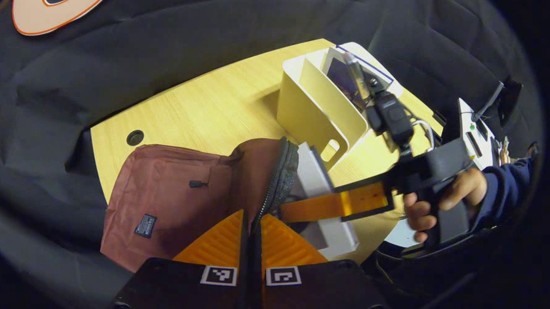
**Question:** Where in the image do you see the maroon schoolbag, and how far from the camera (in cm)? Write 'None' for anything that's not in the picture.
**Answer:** (168, 196), 32.2 cm

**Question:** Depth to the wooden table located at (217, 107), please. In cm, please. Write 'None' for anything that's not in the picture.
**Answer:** 55.5 cm

